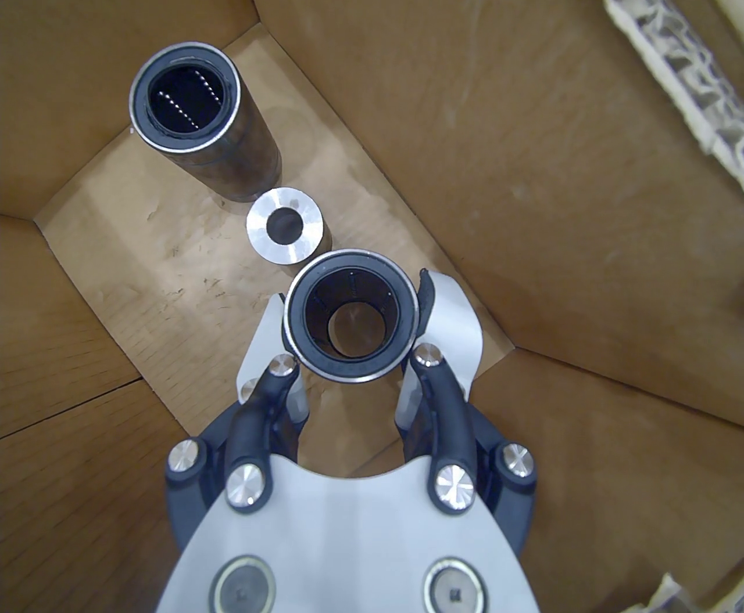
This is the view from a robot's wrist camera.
### To place a cup beside the black cylindrical bearing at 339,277 on the side away from the hollow black-and-metal cylinder at 192,107, should it go right or left of the black cylindrical bearing in the image?
Right

### If the hollow black-and-metal cylinder at 192,107 were pushed directly toward the centre of the photo, which way would it move in the image, left or right?
Right

### If you slide a sheet of paper down over the printed photo from its top edge, which of the hollow black-and-metal cylinder at 192,107 or the black cylindrical bearing gets hidden first?
The hollow black-and-metal cylinder

